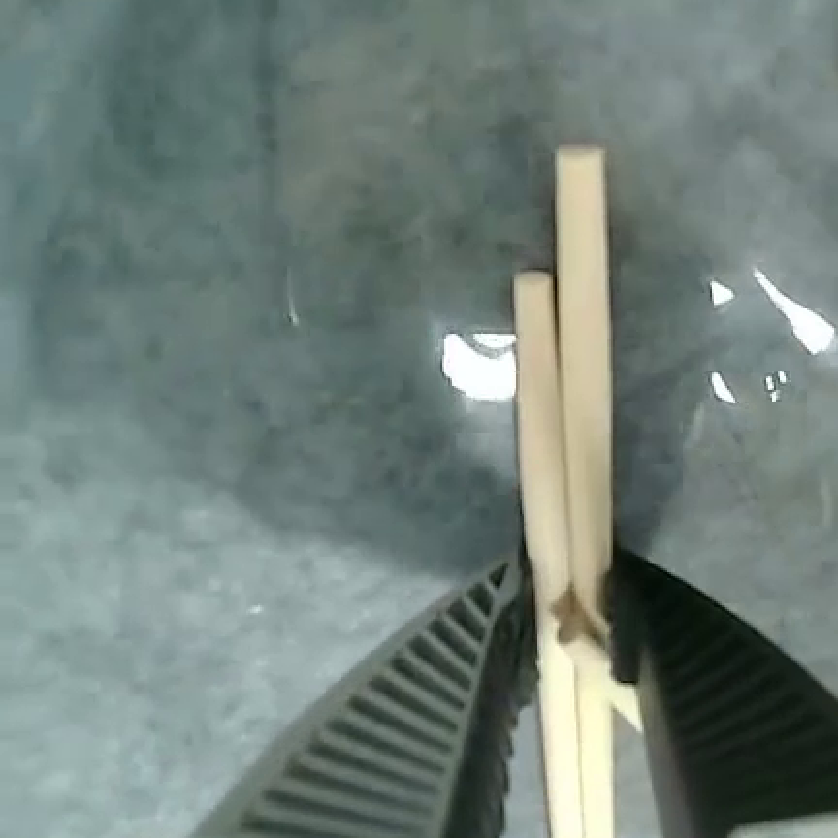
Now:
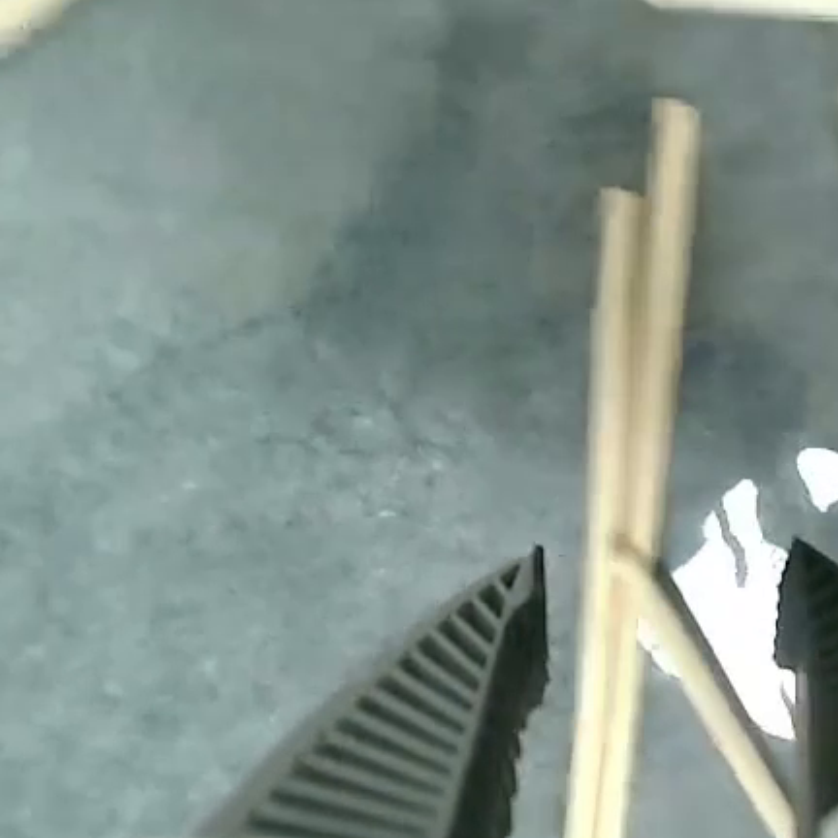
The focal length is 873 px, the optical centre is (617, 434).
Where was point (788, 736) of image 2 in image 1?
hidden
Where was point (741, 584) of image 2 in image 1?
hidden
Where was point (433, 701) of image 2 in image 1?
on the gripper
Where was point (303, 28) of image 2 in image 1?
out of view
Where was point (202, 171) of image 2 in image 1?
out of view
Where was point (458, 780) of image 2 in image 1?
on the gripper
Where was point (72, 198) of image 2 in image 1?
out of view
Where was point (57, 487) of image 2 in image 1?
out of view
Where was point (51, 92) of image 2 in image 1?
out of view
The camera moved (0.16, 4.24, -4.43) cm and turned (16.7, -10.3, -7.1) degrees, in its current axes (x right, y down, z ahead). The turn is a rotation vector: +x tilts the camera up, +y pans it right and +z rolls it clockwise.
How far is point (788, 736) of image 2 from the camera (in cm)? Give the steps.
In image 1: hidden, so can't triangulate
Depth ≈ 16.5 cm
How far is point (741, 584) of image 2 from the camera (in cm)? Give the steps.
In image 1: hidden, so can't triangulate
Depth ≈ 15.5 cm
